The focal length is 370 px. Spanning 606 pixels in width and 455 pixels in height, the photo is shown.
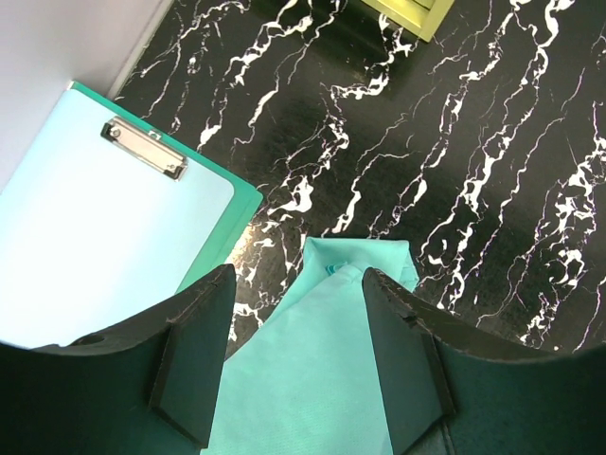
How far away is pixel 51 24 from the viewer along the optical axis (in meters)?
0.340

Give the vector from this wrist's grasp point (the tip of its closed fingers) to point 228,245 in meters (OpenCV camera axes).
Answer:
(-0.081, -0.003, 0.255)

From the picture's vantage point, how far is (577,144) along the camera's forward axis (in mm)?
401

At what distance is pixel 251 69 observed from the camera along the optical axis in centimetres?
40.9

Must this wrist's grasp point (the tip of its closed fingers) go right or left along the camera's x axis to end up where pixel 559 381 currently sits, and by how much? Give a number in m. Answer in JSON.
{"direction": "right", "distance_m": 0.032}

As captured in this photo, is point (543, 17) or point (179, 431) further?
point (543, 17)

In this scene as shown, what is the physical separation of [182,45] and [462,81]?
315 mm

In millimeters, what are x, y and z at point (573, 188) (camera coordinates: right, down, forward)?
(295, -47, 401)

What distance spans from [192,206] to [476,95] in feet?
1.100

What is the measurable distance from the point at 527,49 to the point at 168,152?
0.412 metres

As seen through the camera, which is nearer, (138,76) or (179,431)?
(179,431)

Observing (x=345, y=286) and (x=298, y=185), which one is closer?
(x=345, y=286)

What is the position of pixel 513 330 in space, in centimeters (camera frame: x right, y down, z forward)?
(22.8, 10.8, 39.9)

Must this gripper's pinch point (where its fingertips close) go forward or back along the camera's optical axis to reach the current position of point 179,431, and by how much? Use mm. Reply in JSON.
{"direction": "back", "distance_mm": 61}

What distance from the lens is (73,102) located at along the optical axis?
39.8cm

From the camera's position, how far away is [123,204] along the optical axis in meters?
0.401

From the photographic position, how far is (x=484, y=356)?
0.065m

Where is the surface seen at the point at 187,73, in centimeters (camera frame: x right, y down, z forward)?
(-13.1, -17.6, 41.0)

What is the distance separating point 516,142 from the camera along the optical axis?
0.402m

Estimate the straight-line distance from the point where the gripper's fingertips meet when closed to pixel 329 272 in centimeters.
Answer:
24.4

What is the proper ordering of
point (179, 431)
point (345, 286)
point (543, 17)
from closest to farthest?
point (179, 431) → point (345, 286) → point (543, 17)

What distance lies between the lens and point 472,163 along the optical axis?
403 mm

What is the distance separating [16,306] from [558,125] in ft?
2.057

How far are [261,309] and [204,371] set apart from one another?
299mm

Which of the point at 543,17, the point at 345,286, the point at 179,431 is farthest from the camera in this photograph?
the point at 543,17

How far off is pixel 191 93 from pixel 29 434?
41.6 centimetres

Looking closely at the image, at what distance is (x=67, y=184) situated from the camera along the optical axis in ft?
1.312
